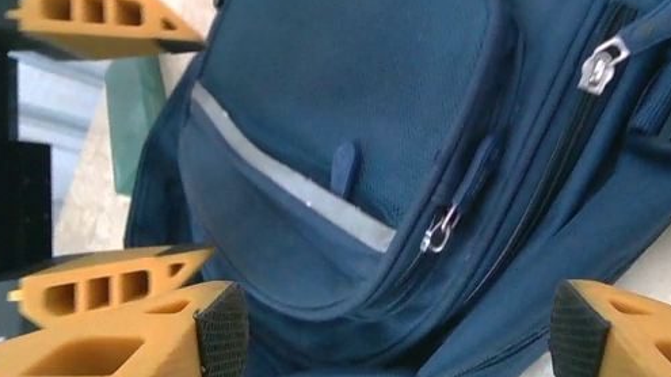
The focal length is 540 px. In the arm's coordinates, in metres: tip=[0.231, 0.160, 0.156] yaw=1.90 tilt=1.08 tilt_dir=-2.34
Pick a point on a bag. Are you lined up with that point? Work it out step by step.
Bag: at (514, 14)
Spot straight below the gripper: (566, 325)
Offset right in the image ≈ -0.011 m
Offset up in the image ≈ 0.110 m
Image right, in the arm's axes = (cos(yaw), sin(yaw)) = (cos(1.90), sin(1.90)) = (-0.323, 0.946)
Image up, in the arm's axes = (-sin(yaw), cos(yaw)) = (-0.946, -0.323)
Move = offset right × image right + offset up × image up = -0.011 × (-0.323, 0.946) + 0.110 × (-0.946, -0.323) = (-0.101, -0.046) m
New position = tip + move = (0.231, 0.160) + (-0.101, -0.046) = (0.130, 0.114) m
Distance to move = √((-0.101)² + (-0.046)²) = 0.111 m
Lined up (within 0.02 m)? 0.111 ≥ 0.02, so no
